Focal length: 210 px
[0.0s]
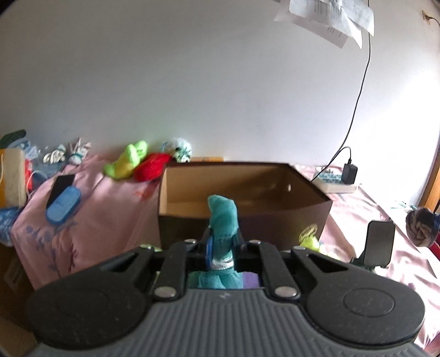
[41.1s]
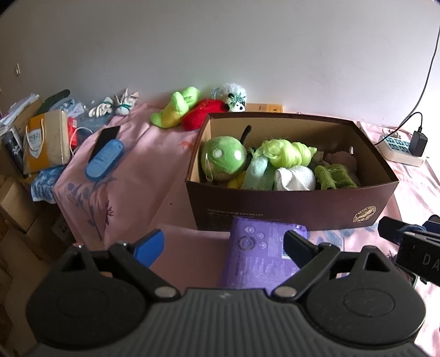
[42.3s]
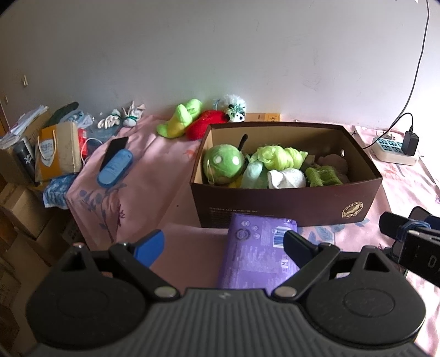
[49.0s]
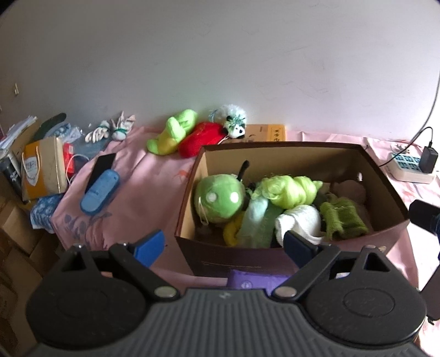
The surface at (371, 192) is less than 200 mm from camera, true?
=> nope
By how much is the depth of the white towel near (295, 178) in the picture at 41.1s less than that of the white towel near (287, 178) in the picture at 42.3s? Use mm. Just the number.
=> 43
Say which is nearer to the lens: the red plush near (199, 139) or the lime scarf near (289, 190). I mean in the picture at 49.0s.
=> lime scarf
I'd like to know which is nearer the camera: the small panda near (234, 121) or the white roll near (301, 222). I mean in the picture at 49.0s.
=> white roll
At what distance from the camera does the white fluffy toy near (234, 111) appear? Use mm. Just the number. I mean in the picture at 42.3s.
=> 655
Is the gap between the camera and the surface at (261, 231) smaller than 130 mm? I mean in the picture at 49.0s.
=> nope
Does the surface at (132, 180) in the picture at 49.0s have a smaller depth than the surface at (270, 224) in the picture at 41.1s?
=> nope
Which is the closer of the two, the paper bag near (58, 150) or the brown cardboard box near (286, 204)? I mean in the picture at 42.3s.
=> brown cardboard box
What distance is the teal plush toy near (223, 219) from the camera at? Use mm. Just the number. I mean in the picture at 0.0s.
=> 133
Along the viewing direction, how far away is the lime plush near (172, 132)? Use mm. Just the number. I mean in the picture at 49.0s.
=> 541
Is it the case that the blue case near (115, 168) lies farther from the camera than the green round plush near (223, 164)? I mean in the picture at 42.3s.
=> yep
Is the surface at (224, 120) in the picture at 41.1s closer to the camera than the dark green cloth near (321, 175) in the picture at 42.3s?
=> nope
